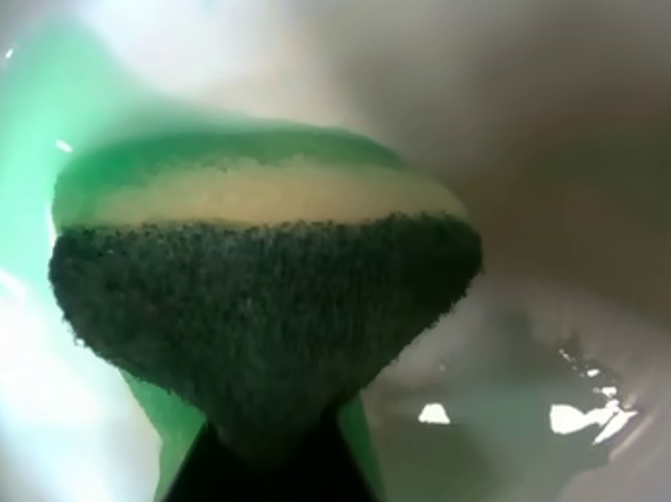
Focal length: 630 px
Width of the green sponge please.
~5 cm
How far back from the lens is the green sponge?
~8 cm
